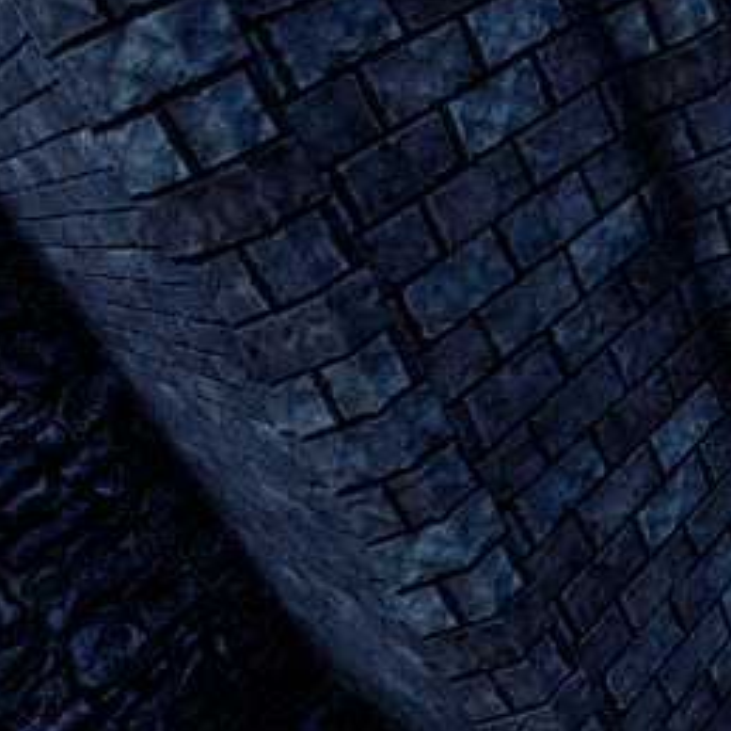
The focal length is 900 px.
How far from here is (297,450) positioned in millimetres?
2685

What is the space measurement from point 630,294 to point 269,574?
187 inches

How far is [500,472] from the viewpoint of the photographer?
269 centimetres

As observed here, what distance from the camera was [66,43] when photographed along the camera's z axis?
2.17 meters

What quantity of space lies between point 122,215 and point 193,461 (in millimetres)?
2753

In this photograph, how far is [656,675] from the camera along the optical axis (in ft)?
10.2

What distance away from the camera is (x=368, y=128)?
2363 millimetres

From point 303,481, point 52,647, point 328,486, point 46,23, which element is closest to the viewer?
point 46,23

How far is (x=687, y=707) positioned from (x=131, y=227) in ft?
9.91

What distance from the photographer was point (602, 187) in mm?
2756

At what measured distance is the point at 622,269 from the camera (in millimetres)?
2831

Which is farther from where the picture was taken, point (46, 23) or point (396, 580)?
point (396, 580)

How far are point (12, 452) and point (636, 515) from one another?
500cm

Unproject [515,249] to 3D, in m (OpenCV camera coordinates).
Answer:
(0.45, -0.35, 2.62)

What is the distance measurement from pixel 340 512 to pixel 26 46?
237 cm

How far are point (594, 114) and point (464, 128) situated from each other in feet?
1.64

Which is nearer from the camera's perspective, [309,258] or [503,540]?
[309,258]

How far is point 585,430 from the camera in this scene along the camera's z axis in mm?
2828

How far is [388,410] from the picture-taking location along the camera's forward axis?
2.48m

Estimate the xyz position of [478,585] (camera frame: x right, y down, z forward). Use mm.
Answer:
(348, 633, 2683)

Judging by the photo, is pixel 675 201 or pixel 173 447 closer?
pixel 675 201

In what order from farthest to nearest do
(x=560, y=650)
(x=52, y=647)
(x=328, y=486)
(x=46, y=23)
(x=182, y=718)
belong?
(x=182, y=718)
(x=52, y=647)
(x=560, y=650)
(x=328, y=486)
(x=46, y=23)

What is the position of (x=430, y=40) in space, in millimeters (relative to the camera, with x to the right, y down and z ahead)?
(185, -889, 2414)
